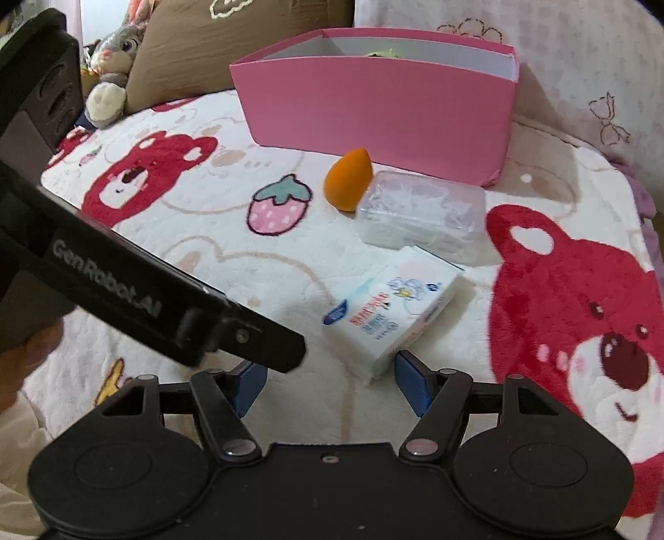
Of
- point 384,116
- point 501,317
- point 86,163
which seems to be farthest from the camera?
point 86,163

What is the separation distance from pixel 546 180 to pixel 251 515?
29.7 centimetres

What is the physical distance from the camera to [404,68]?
0.558ft

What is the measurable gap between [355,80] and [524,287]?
186 mm

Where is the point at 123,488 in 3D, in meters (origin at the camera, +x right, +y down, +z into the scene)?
(-0.037, 0.036, 0.037)

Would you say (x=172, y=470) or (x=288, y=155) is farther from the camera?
(x=288, y=155)

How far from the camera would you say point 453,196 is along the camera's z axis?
182 mm

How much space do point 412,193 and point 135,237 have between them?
234 mm

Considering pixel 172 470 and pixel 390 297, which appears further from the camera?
pixel 390 297

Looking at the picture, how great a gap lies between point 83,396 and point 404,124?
0.297m

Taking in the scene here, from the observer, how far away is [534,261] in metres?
0.166

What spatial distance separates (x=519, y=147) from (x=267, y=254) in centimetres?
26.3

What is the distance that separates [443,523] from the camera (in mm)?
36

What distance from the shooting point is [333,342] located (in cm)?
15.1

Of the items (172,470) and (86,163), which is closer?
(172,470)

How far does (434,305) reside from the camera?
0.146 meters

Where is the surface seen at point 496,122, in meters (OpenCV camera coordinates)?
(0.113, -0.112, 0.166)

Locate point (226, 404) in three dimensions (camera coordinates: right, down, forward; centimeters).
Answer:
(-2.7, 3.1, 7.3)

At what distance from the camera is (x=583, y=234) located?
0.559 feet

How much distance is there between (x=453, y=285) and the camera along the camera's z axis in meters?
0.153

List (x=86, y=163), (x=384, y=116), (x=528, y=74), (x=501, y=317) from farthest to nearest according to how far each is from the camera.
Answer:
(x=86, y=163) > (x=528, y=74) > (x=384, y=116) > (x=501, y=317)

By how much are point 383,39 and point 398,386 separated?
0.383 m

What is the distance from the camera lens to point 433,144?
0.690 ft
